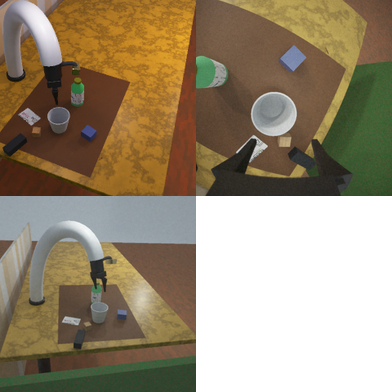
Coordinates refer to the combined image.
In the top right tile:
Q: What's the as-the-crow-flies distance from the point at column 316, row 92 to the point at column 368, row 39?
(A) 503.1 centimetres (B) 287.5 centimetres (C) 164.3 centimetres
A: (C) 164.3 centimetres
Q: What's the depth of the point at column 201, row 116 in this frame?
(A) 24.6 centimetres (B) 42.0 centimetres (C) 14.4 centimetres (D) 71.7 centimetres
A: (A) 24.6 centimetres
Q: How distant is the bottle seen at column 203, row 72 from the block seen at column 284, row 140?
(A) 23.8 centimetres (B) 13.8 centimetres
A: (A) 23.8 centimetres
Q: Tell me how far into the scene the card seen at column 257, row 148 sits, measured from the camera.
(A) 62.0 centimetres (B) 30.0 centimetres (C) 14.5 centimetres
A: (B) 30.0 centimetres
